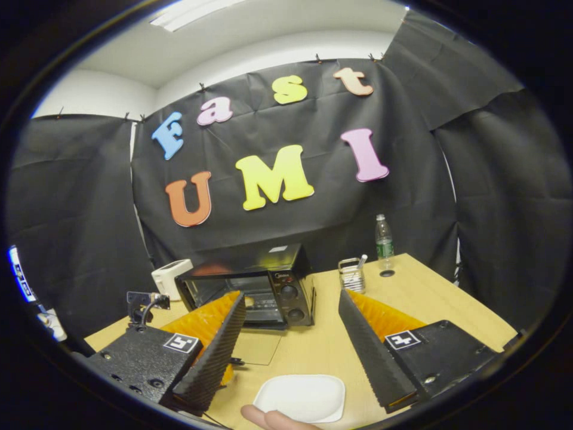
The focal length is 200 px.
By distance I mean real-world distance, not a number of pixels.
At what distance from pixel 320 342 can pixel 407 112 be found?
121.4 centimetres

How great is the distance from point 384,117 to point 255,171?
0.762 meters

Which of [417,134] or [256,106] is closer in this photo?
[417,134]

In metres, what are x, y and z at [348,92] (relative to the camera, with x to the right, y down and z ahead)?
(0.356, -0.809, 0.851)

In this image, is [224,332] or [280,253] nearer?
[224,332]

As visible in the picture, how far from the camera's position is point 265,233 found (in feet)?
2.991

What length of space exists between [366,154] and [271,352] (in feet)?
3.052

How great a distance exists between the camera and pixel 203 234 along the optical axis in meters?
0.965

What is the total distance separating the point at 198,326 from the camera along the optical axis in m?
0.083

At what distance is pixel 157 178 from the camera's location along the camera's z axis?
104.0 centimetres

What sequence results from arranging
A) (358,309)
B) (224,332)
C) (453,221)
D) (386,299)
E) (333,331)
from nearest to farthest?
1. (224,332)
2. (358,309)
3. (333,331)
4. (386,299)
5. (453,221)

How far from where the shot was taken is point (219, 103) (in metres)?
0.988

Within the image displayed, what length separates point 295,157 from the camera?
903mm

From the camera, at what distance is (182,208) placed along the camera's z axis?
0.994m

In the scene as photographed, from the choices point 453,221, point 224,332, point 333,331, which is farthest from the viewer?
point 453,221

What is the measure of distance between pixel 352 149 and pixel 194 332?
0.949 m

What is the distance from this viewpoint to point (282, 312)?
378 millimetres

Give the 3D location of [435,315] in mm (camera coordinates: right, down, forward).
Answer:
(314, 239, 255)

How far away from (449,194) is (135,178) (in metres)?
1.909

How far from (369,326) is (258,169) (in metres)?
0.931

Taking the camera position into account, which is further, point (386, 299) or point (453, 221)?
point (453, 221)

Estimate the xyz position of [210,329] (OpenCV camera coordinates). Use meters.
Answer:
(-0.043, 0.072, 0.083)

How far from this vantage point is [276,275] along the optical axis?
1.255ft
